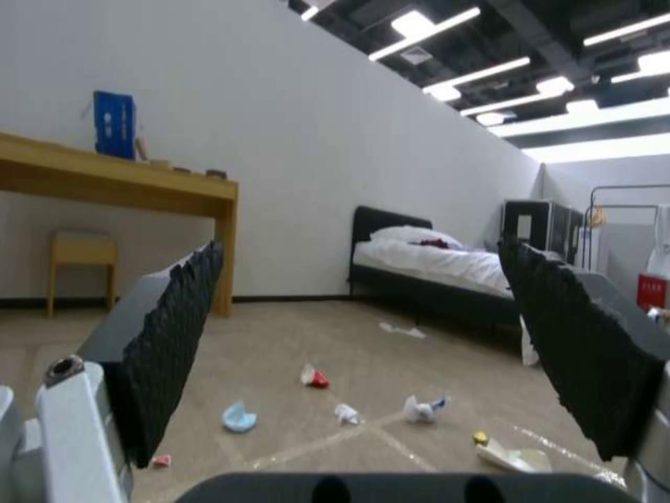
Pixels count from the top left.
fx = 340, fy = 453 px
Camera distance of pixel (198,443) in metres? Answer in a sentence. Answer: I'd estimate 1.09 meters.
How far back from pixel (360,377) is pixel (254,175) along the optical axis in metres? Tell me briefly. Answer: Around 1.33 meters deeper.
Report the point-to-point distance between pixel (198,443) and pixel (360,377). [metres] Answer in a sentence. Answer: That's roughly 0.89 meters.
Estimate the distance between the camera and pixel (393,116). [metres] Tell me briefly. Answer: About 4.15 meters from the camera.
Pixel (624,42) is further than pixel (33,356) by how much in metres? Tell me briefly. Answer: 4.36 meters more distance.
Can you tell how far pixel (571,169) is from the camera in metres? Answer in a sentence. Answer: It's roughly 6.28 meters from the lens.
